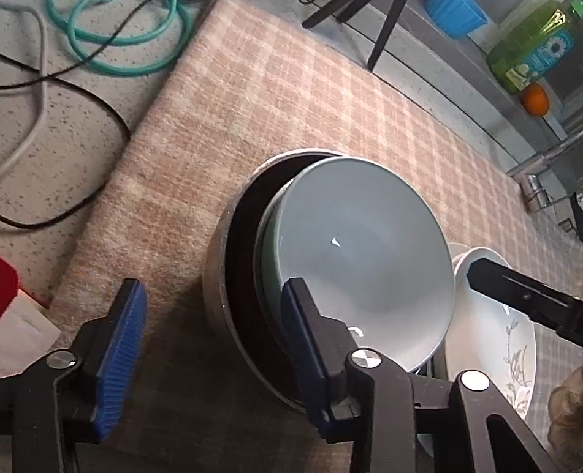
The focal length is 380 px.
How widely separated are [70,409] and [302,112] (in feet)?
0.96

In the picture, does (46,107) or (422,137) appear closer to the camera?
(46,107)

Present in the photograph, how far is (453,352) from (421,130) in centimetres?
27.6

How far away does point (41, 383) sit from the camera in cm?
6.4

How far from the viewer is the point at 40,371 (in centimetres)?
6.7

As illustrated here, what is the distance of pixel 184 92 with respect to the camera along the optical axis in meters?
0.25

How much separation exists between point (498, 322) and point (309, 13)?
0.45 m

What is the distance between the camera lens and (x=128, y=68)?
0.26m

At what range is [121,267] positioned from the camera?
18.9 centimetres

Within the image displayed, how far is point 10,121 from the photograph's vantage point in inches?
7.79

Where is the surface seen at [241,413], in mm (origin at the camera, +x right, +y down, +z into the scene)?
(-25, 105, 204)

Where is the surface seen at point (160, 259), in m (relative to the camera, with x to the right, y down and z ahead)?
(-0.074, 0.014, 0.206)

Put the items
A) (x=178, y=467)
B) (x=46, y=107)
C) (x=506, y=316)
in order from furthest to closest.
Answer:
(x=506, y=316) → (x=46, y=107) → (x=178, y=467)

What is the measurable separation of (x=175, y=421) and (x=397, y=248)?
5.95 inches

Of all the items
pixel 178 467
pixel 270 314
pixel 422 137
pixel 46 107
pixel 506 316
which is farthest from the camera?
pixel 422 137

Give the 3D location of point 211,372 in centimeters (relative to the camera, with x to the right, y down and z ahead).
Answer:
(-4.3, 7.9, 20.3)

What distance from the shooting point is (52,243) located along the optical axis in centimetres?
19.5

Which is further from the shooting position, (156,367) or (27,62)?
(27,62)

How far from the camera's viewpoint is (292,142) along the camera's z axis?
0.29 metres

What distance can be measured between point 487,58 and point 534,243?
34.7cm

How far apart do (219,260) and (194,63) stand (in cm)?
18.2

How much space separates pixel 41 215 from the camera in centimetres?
19.6

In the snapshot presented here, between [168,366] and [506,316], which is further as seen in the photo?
[506,316]
